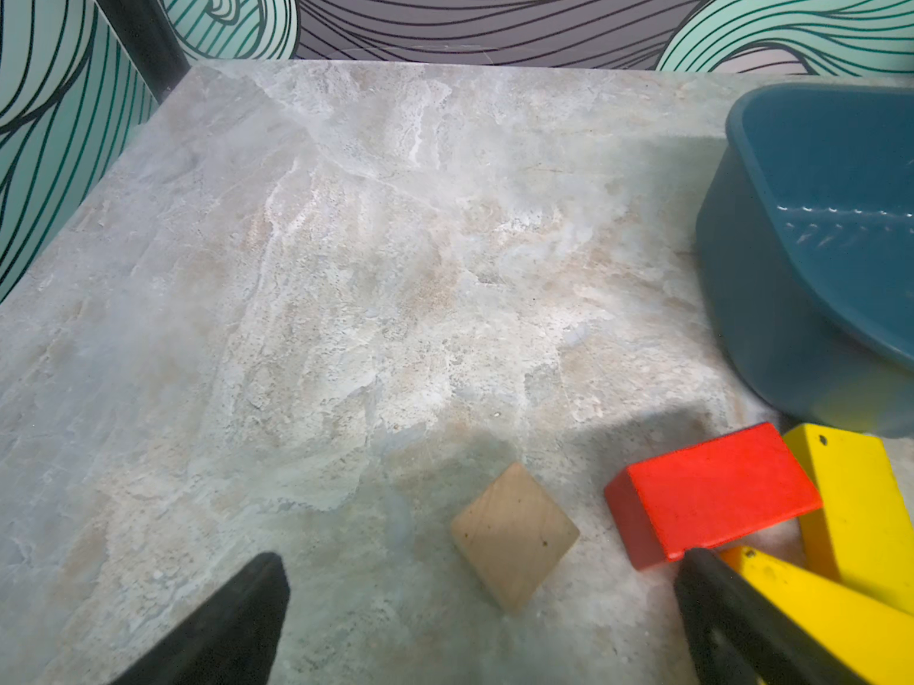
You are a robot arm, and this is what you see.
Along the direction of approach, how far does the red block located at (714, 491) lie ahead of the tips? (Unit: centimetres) 3 centimetres.
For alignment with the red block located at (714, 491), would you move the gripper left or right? Right.
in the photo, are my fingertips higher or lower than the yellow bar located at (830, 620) Higher.
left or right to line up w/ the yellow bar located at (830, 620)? Right.
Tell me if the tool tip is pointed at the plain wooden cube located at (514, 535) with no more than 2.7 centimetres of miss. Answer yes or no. Yes.
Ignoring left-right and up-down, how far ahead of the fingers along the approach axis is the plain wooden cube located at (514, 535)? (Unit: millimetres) 17 millimetres.
